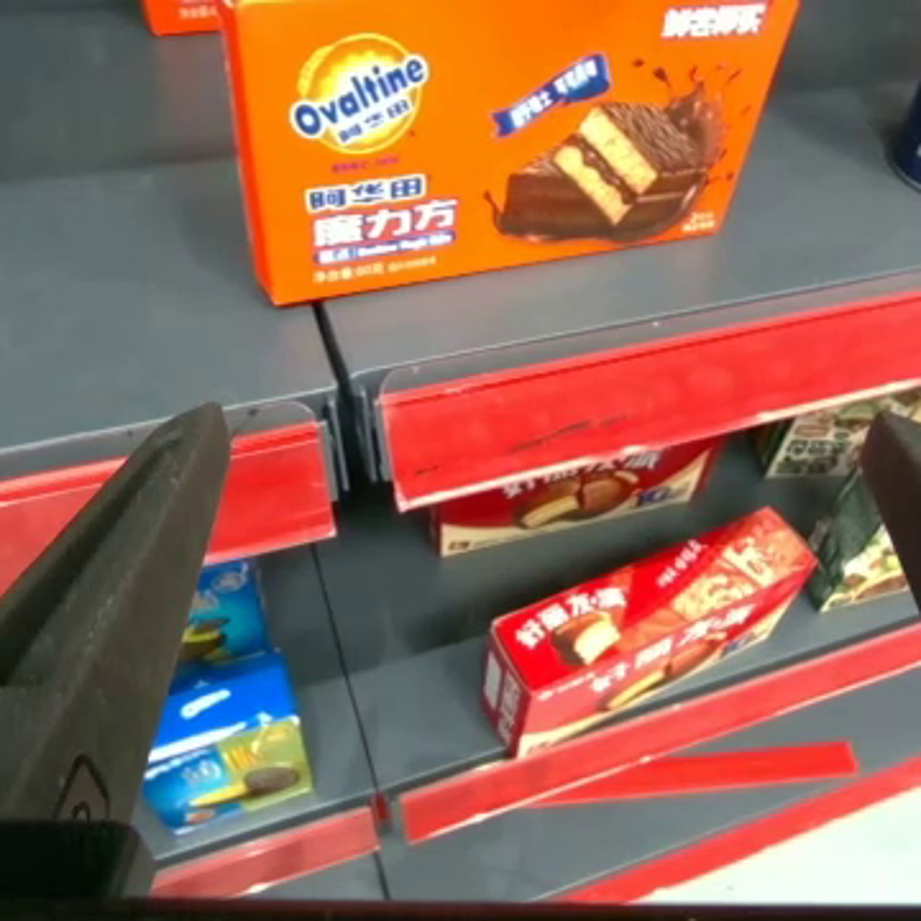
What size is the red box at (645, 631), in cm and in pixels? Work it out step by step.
Real size ≈ 24.5 cm
Opposite edges: (483, 698), (812, 563)
Size in the image = √((812 − 483)² + (698 − 563)²) = 356 px
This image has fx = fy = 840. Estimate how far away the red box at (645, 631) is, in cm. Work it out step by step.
Distance = focal length × real size / size in the image = 840 × 24.5 / 356 = 57.8 cm
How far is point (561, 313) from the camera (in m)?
0.284
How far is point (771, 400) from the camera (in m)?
0.302
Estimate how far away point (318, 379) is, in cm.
25.9
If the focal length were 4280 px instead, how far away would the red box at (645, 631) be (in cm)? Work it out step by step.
Distance = focal length × real size / size in the image = 4280 × 24.5 / 356 = 294.6 cm
